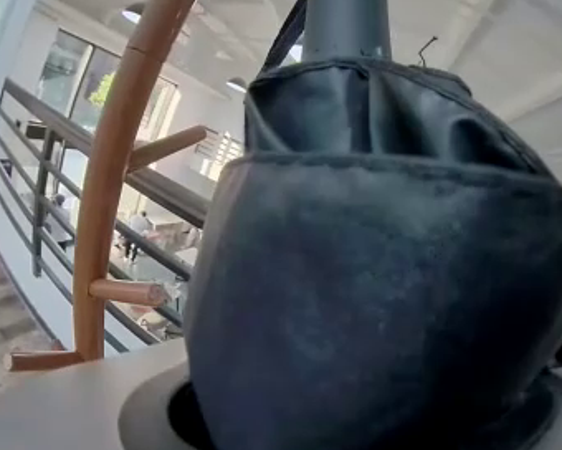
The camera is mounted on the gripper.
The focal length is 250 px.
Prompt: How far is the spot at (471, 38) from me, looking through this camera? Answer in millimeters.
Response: 2230

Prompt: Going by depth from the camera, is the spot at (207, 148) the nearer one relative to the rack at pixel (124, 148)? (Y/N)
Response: N

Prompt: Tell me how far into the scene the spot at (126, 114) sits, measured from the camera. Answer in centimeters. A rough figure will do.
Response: 18

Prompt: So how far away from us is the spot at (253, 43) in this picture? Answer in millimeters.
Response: 4859

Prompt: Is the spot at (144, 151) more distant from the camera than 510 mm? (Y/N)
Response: N

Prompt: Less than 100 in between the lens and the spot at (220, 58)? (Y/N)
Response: N

